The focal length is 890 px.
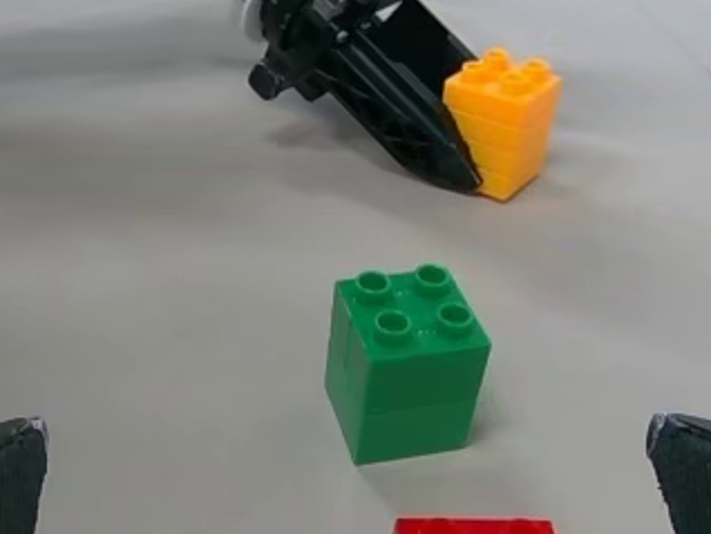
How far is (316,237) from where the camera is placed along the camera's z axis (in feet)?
0.961

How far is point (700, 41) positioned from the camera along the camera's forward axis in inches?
17.66

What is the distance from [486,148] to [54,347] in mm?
163

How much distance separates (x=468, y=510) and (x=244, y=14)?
203 mm

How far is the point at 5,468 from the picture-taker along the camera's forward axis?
0.083 meters

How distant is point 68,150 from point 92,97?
1.67 inches

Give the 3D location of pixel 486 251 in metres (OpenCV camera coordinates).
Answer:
(0.042, -0.005, 0.296)

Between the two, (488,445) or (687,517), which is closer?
(687,517)

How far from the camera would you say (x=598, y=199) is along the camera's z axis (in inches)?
12.94

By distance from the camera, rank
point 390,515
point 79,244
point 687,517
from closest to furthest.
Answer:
point 687,517 → point 390,515 → point 79,244

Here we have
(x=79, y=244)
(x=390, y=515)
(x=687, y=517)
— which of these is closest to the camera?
(x=687, y=517)

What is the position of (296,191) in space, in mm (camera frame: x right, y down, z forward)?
(-21, -26, 315)

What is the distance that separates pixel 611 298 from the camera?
0.283 m

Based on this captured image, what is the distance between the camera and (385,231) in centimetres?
30.0

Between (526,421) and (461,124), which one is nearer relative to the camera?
(526,421)

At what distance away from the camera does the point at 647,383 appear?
0.254m

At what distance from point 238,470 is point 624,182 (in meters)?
0.197

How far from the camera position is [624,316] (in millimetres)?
276

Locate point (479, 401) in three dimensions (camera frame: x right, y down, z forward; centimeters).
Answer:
(3.4, 3.7, 24.5)

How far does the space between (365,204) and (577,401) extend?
0.343 ft

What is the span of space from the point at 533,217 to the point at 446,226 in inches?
1.29

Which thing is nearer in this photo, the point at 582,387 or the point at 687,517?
the point at 687,517

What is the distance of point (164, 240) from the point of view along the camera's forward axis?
0.287 meters
